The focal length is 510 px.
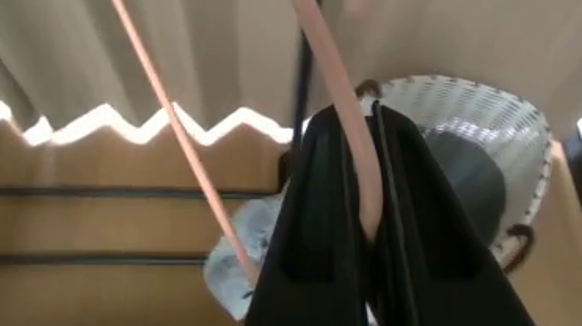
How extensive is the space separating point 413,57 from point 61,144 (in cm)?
81.2

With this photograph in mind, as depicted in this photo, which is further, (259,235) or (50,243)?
(50,243)

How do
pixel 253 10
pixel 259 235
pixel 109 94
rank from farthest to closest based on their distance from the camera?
1. pixel 109 94
2. pixel 253 10
3. pixel 259 235

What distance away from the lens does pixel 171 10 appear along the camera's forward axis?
943mm

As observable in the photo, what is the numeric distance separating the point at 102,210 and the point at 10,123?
0.309 metres

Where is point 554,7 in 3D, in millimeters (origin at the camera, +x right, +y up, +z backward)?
(519, 306, -968)

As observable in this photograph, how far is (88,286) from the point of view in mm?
1060

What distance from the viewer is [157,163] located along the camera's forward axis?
1.181 meters

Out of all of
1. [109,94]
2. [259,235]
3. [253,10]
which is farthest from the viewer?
[109,94]

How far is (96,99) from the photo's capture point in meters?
1.165

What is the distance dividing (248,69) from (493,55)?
0.541 metres

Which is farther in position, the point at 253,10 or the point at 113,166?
the point at 113,166

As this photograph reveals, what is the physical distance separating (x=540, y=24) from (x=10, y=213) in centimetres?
117.5

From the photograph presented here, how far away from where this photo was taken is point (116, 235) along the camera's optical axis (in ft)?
3.630

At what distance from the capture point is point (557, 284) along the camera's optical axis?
1117mm

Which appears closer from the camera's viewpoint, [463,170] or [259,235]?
[259,235]

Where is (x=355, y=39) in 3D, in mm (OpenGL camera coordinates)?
(132, 249, -1031)

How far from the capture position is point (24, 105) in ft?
3.827

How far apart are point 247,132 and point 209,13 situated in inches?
14.80

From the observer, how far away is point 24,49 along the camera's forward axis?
99.1cm

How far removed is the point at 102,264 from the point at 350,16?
704mm

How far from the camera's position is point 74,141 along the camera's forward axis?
1.201 m

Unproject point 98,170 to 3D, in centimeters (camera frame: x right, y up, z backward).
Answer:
(-42.5, -1.6, -117.0)
